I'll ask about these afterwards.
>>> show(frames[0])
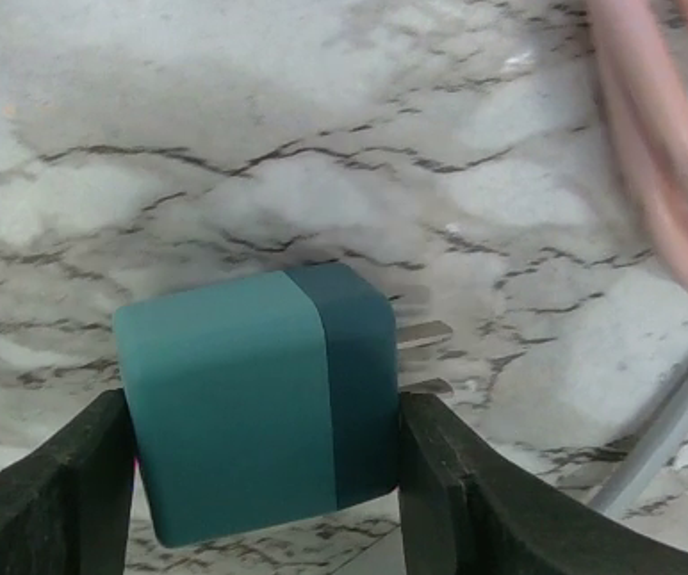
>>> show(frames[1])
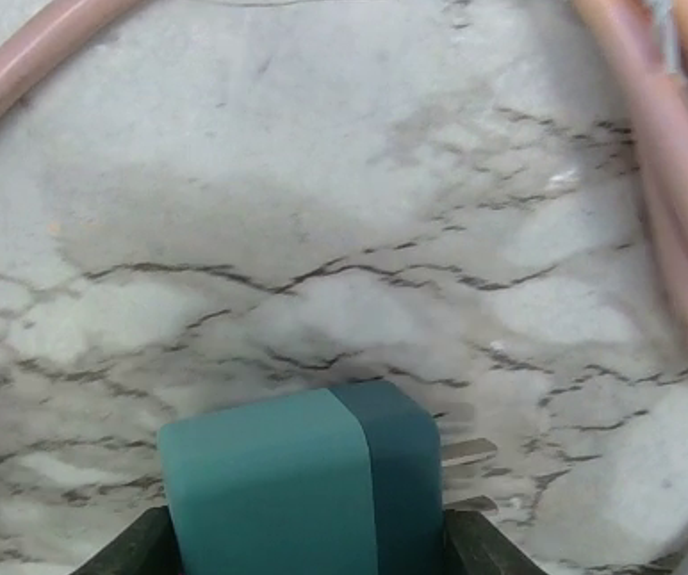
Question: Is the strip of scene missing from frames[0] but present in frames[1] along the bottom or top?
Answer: top

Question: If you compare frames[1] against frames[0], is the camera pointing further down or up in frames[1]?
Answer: up

